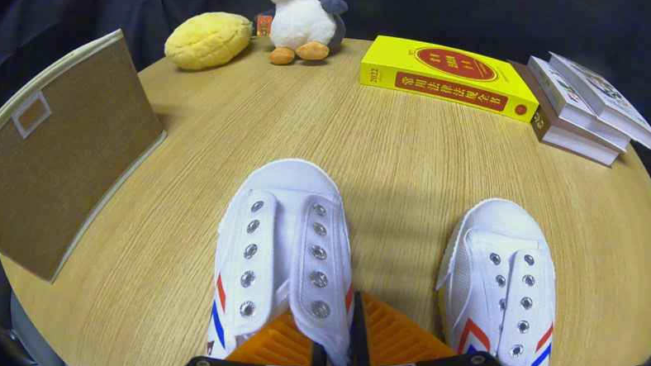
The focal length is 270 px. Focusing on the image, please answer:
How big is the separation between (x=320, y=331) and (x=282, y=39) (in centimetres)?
46.8

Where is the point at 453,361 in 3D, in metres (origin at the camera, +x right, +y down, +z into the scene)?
(0.042, 0.069, 0.064)

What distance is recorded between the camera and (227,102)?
1.163 feet

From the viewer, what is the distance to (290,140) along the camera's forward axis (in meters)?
0.28

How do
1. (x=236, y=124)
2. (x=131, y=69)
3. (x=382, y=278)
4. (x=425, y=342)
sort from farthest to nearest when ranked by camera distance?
(x=236, y=124) > (x=131, y=69) > (x=382, y=278) > (x=425, y=342)

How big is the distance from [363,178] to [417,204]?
2.18 inches

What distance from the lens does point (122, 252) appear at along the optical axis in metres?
0.20

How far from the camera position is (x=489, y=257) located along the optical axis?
134 mm

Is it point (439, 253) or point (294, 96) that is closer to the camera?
point (439, 253)

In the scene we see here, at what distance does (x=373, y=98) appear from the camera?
0.34 meters

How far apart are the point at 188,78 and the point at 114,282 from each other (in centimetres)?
42.2

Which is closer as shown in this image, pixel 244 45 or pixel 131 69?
pixel 131 69

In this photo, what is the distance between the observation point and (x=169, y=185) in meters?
0.25

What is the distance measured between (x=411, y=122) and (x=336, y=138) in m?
0.09

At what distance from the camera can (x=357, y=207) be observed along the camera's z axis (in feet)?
0.72

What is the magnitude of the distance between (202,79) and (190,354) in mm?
467

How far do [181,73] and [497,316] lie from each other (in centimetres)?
62.3

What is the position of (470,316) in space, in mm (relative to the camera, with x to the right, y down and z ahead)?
(77, 81, 113)

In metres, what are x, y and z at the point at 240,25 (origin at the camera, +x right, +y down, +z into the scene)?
(-0.164, -0.344, 0.416)

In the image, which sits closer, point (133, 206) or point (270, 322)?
point (270, 322)

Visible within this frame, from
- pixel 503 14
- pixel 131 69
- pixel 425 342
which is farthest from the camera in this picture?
pixel 503 14

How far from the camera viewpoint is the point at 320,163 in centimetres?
25.8

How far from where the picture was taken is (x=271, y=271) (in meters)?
0.12
